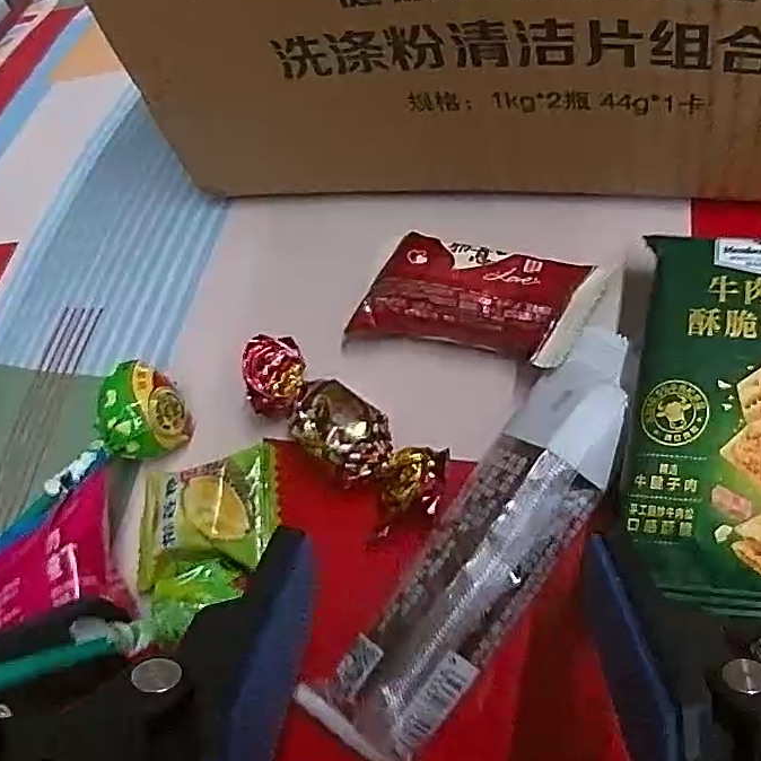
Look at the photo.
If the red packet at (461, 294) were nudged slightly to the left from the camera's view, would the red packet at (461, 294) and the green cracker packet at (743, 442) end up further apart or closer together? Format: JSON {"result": "further apart"}
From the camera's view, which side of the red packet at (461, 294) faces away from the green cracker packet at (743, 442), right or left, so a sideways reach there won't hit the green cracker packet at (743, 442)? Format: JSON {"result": "left"}
